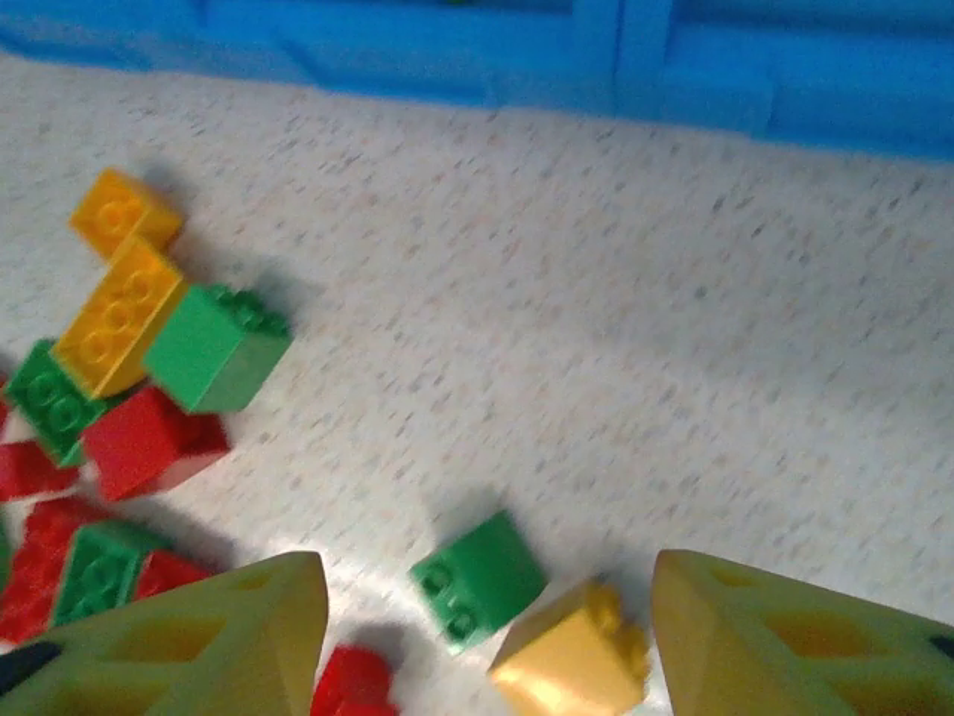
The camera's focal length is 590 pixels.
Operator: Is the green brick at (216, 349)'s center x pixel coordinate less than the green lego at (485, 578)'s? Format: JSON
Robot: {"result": "yes"}
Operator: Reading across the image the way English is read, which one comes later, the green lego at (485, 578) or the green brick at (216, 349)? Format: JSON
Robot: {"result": "the green lego"}
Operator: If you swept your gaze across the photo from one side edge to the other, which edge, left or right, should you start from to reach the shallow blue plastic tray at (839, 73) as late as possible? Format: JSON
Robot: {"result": "left"}
